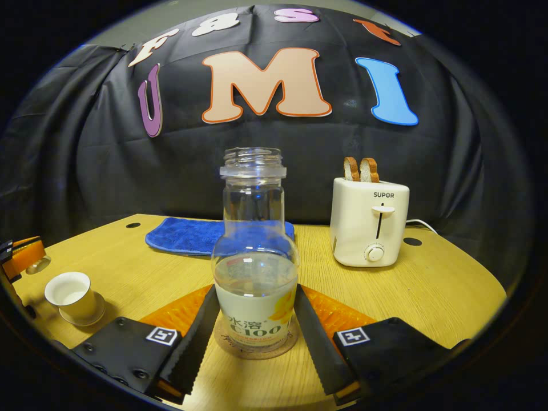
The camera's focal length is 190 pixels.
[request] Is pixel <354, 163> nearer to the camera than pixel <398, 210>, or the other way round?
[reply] pixel <398, 210>
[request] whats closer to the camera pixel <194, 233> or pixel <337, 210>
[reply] pixel <337, 210>
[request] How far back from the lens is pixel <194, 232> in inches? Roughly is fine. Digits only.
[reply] 15
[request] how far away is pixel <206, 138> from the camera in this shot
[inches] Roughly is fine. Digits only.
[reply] 18
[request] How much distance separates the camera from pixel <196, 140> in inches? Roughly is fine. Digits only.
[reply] 18
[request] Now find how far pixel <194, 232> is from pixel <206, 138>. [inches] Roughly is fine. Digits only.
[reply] 11
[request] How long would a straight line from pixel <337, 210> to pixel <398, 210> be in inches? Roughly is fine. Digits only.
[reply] 4
